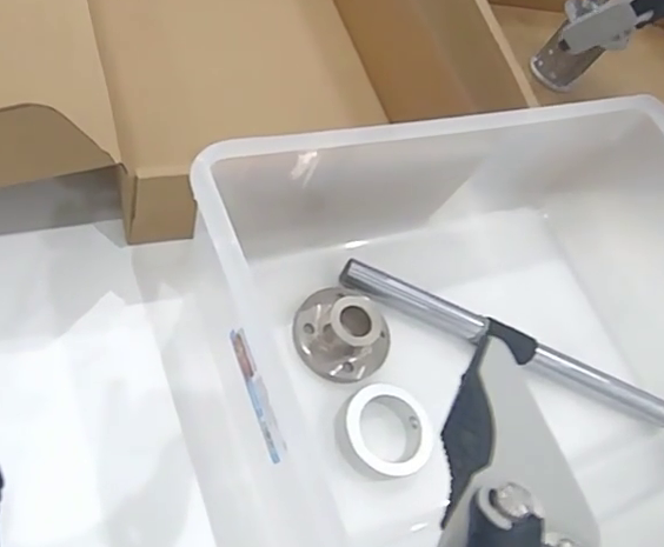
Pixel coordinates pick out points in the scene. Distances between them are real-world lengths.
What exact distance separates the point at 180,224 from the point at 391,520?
0.643ft

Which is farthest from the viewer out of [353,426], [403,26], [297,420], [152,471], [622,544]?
[403,26]

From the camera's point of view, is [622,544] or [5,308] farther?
[622,544]

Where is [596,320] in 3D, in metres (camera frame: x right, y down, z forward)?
(0.174, 0.033, 0.427)

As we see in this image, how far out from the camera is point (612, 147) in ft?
1.322

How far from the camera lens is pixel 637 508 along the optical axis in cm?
36.9

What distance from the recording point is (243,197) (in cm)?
28.7

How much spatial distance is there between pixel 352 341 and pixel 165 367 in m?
0.102

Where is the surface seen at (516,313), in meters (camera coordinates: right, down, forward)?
(0.116, 0.027, 0.402)

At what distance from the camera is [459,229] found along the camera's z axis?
1.365 ft

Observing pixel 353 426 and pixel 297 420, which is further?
pixel 353 426

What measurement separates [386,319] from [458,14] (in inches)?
9.58

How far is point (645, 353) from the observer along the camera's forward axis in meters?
0.426

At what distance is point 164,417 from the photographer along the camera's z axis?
0.275 metres

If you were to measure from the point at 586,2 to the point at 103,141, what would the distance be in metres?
0.380

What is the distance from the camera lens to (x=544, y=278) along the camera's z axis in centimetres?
42.6

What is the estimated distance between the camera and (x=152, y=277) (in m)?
0.307
